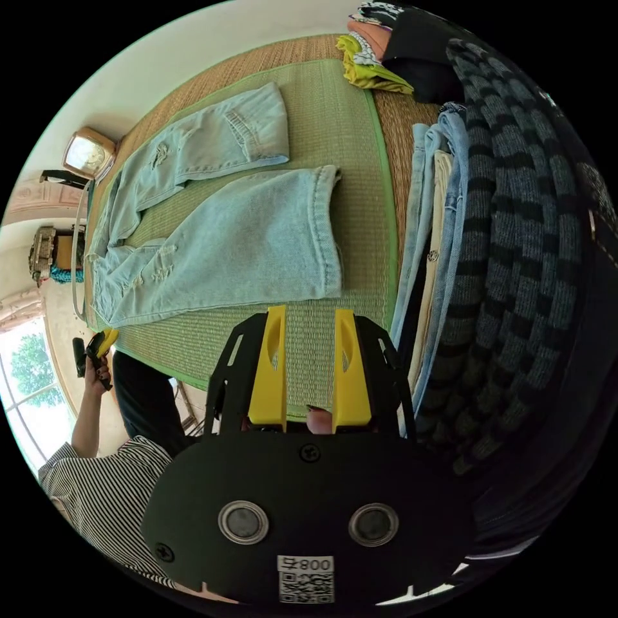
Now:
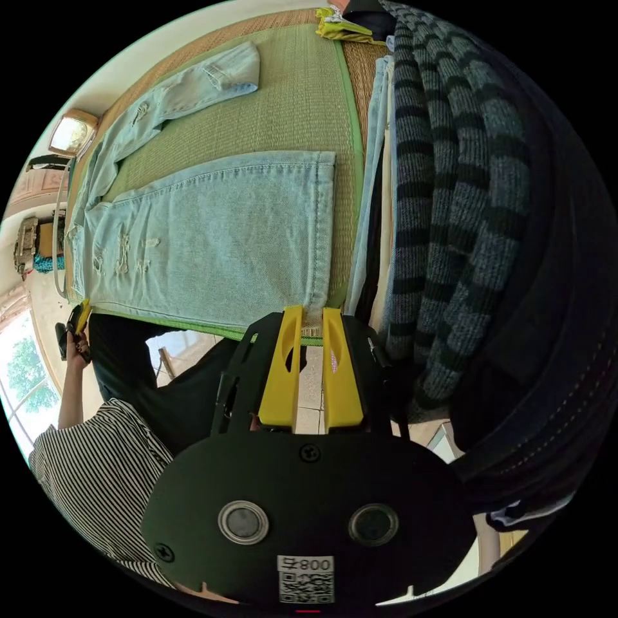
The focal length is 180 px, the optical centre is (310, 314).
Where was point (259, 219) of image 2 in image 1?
[301, 325]
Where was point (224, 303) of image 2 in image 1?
hidden
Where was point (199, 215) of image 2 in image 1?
[239, 307]
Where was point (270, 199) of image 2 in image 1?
[311, 308]
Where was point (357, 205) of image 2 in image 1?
[389, 317]
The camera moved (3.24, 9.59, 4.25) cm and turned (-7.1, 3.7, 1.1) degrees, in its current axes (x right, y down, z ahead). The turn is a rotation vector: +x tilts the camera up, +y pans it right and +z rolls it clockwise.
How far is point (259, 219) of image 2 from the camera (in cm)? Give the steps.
Same point in image 1: (301, 325)
Lens distortion: too large to triangulate
Estimated depth ~ 18.9 cm
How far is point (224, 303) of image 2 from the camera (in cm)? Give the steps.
Same point in image 1: hidden, so can't triangulate
Estimated depth ~ 22.3 cm
